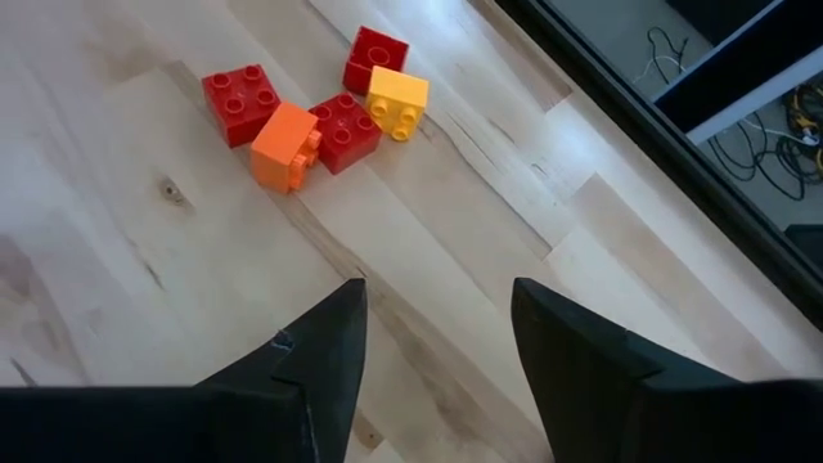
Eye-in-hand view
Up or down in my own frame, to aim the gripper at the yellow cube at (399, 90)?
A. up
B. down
A
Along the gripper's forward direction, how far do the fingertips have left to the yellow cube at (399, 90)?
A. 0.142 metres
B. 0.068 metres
A
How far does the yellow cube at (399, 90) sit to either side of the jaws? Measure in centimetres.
left: 1.7 centimetres
